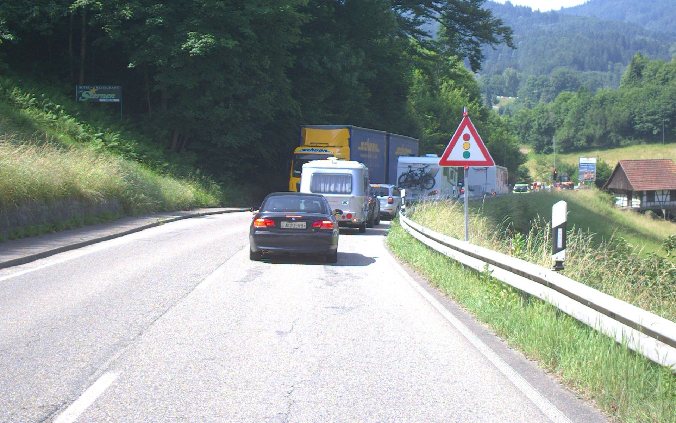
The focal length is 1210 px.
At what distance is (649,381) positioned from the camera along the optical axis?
7843mm

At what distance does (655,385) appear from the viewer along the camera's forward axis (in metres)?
8.18

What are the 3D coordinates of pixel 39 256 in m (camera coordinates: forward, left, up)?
(22.99, 5.64, -0.93)

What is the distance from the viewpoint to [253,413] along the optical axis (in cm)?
806

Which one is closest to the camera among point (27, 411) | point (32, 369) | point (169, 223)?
point (27, 411)

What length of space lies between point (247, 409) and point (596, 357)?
108 inches

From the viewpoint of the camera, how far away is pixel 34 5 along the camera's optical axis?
5289 cm

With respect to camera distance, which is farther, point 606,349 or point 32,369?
point 32,369

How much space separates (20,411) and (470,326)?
6441 millimetres

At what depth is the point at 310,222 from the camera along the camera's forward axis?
23.0 m

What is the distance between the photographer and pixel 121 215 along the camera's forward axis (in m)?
37.9

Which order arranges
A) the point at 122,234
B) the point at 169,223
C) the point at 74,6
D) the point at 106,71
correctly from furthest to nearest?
the point at 106,71
the point at 74,6
the point at 169,223
the point at 122,234

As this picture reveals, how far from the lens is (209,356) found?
10619 mm

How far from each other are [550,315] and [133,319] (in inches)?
191

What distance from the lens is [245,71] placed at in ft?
182

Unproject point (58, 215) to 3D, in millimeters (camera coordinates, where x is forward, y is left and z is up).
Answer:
(31225, 7182, -206)

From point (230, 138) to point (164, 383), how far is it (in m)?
47.3

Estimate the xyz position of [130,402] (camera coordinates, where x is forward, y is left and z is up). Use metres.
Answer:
(8.36, 1.43, -1.34)

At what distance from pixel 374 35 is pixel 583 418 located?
205 ft

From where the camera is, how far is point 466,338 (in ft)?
39.9

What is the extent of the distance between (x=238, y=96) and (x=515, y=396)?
46.5 metres

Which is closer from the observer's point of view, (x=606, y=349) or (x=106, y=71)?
(x=606, y=349)

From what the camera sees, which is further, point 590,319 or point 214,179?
point 214,179
